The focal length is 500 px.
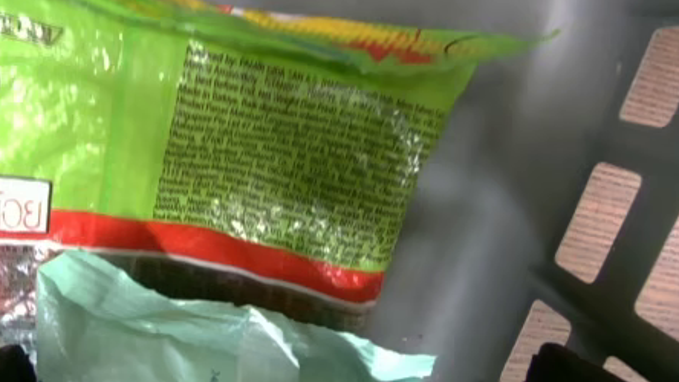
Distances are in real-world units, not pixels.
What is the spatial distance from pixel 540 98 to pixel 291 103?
66 mm

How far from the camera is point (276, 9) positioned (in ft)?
0.37

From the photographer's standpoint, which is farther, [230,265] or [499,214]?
[499,214]

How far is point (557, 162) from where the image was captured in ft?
0.43

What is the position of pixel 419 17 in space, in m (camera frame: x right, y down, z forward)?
(0.018, -0.041, 0.119)

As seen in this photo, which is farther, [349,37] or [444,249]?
[444,249]

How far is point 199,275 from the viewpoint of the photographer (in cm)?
10.6

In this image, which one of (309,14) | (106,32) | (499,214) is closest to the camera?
(106,32)

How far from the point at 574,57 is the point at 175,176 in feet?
0.32

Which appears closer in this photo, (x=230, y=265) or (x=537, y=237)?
(x=230, y=265)

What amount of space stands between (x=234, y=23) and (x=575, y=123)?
3.45 inches

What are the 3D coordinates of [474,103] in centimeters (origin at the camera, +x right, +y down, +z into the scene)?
(3.3, -2.2, 12.7)

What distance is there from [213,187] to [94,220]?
0.084ft

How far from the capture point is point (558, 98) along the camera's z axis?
12.9 cm

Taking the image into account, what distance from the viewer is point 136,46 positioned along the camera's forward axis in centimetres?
9.1

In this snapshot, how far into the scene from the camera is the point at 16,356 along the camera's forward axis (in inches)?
3.29

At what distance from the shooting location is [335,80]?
0.10m

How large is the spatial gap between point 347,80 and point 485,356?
0.09 m

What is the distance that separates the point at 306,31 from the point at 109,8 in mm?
38

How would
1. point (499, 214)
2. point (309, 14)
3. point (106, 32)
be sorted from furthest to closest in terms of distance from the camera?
point (499, 214)
point (309, 14)
point (106, 32)

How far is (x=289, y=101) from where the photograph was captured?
101 millimetres

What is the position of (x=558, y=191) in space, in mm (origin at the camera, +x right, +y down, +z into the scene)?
(56, 0, 134)

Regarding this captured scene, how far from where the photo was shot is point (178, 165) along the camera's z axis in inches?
3.90
